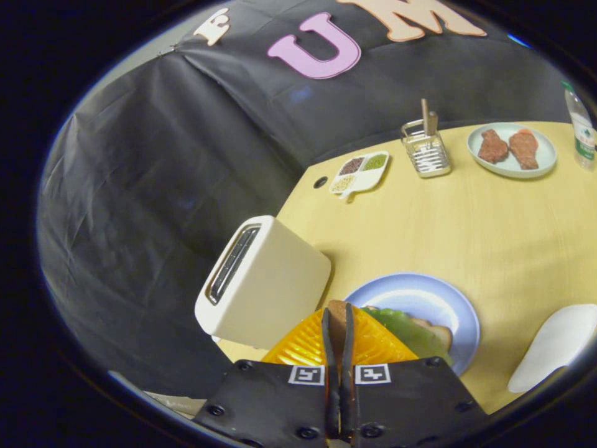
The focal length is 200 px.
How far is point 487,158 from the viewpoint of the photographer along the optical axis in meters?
0.233

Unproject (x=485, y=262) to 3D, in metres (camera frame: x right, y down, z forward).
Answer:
(0.233, 0.055, 0.172)

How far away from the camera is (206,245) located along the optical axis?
756 millimetres

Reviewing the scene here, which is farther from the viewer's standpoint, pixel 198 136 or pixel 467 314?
pixel 198 136

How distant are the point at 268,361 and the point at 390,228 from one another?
31.7 centimetres

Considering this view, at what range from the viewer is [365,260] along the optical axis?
328 millimetres

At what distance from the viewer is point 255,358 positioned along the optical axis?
12.37 inches

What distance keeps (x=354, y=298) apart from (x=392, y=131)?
2.160ft

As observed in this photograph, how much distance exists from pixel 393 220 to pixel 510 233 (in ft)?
0.685

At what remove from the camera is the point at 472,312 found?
140mm

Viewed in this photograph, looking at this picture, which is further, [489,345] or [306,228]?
[306,228]

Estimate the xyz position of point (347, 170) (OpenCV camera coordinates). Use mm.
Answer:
(132, -171, 537)

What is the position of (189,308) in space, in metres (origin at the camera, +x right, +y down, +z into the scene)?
(-0.457, 0.365, 0.663)

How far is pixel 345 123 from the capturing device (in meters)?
0.672

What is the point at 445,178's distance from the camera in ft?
1.003

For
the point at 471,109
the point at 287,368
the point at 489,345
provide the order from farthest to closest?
the point at 471,109 > the point at 489,345 > the point at 287,368

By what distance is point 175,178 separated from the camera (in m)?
0.702

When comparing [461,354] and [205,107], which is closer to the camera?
[461,354]

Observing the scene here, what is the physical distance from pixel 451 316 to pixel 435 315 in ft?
0.073

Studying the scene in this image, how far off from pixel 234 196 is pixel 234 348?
2.151 feet

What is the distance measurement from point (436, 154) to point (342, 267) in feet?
0.996

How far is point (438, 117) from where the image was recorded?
17.82 inches

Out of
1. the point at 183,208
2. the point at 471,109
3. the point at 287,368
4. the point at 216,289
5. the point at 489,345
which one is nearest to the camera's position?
the point at 287,368
